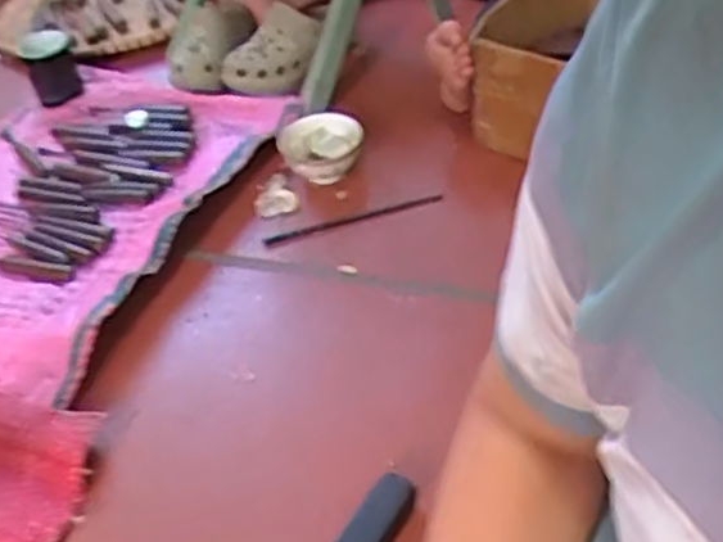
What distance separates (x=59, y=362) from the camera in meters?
0.88

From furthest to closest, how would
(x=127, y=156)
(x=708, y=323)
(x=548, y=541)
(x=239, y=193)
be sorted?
(x=127, y=156) > (x=239, y=193) > (x=548, y=541) > (x=708, y=323)

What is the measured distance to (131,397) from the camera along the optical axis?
2.717 ft

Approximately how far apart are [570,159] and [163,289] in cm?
70.9

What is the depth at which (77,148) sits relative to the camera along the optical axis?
45.65 inches

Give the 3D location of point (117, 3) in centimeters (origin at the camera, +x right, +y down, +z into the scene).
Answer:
(-41.1, -45.1, 139.0)

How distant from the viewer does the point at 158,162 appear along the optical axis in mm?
1119

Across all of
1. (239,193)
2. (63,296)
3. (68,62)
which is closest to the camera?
(63,296)

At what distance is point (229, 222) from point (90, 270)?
0.574 ft

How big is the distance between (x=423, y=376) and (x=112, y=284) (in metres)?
0.36

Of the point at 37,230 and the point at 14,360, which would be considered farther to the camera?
the point at 37,230

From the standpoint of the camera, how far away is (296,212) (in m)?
1.05

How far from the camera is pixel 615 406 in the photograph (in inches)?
11.59

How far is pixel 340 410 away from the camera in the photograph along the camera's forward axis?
88.7 centimetres

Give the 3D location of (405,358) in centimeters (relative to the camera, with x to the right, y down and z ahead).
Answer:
(4.8, 9.7, 92.4)

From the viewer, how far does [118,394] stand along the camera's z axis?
84.3cm

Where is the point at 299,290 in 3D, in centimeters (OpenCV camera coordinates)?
(-7.0, 2.3, 94.9)

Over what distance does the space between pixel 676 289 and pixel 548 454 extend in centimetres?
17.9

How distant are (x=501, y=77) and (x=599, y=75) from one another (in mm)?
740

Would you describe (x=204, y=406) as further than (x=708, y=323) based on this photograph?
Yes

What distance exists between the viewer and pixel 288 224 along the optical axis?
1.04 meters

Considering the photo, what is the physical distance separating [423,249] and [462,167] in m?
0.13

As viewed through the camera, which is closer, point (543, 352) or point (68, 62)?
point (543, 352)
